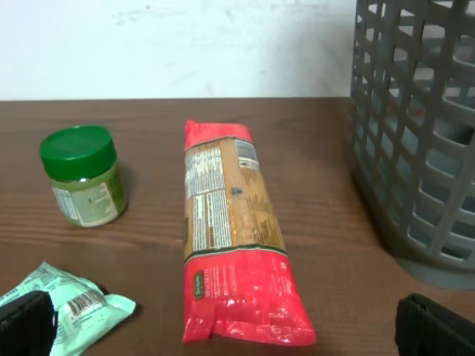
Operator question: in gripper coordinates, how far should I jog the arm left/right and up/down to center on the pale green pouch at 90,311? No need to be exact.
4 in to the left / 4 in down
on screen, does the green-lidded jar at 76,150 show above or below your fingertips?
above
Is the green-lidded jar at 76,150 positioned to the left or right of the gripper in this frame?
left
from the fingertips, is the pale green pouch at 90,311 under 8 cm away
nope
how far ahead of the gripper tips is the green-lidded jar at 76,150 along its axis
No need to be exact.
9 in
